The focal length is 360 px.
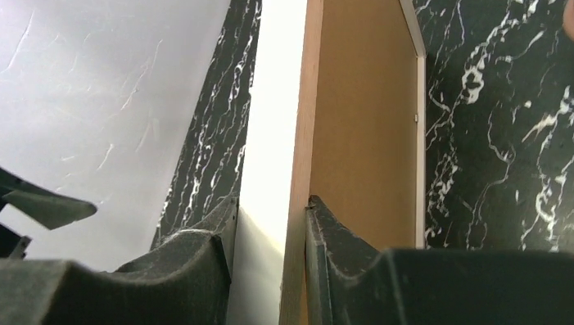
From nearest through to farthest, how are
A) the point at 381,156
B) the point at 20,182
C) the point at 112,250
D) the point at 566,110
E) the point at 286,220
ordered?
the point at 286,220
the point at 381,156
the point at 566,110
the point at 20,182
the point at 112,250

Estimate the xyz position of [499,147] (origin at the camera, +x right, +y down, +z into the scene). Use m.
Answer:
(0.224, -0.015, 0.369)

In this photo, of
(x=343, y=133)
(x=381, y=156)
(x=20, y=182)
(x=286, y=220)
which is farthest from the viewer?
(x=20, y=182)

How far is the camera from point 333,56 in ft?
0.569

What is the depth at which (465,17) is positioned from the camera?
0.422 metres

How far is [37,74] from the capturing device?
59.8 centimetres

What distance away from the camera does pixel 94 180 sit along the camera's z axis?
0.704 metres

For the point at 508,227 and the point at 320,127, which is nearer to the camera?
the point at 320,127

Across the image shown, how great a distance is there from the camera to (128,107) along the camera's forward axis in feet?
2.339

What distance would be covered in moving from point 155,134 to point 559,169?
27.47 inches

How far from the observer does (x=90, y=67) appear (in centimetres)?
64.9

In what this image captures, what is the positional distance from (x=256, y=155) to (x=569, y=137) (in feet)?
1.137

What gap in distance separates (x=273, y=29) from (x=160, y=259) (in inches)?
3.72

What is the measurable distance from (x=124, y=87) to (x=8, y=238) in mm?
399

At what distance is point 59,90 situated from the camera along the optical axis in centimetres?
62.6

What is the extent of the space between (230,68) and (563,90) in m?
0.567

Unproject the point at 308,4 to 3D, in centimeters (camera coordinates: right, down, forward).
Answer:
(0.8, -6.0, 13.3)

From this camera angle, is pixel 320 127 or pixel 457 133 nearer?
pixel 320 127

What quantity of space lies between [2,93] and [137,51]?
0.763 ft

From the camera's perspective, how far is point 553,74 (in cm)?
34.9

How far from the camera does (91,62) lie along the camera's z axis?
649mm

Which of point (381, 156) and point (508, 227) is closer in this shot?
point (381, 156)

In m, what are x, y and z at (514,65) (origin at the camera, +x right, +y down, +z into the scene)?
(0.245, -0.105, 0.376)
